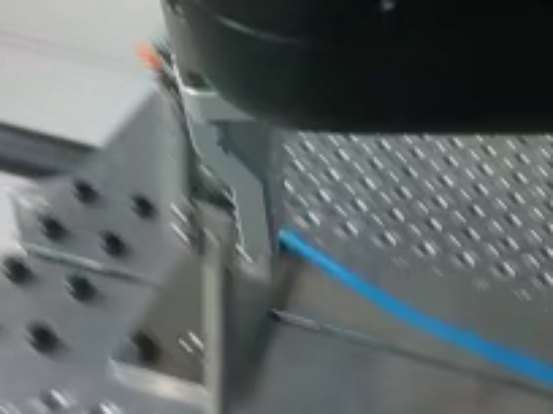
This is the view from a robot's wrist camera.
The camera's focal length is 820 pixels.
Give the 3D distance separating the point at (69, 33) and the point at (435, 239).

~1.535 meters.

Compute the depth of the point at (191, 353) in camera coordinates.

~0.342 meters.

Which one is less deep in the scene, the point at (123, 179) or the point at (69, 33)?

The point at (123, 179).

